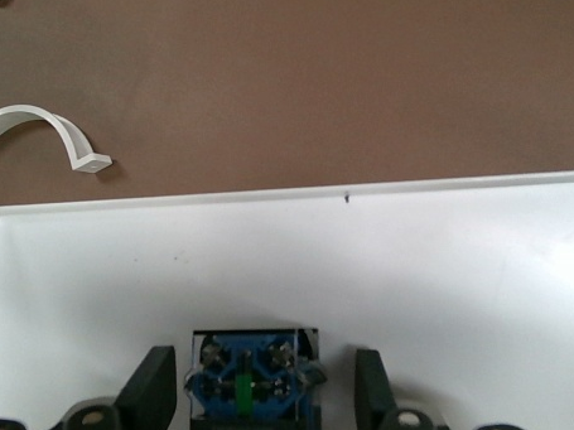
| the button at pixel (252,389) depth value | 14.1 centimetres |
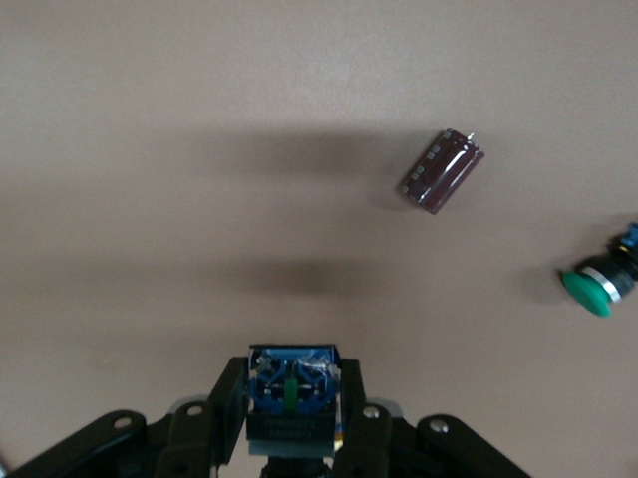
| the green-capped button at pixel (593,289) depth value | 26.8 centimetres |
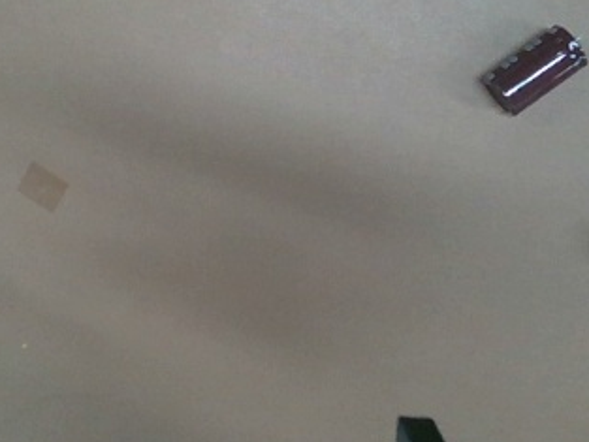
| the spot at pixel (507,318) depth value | 48.6 centimetres |
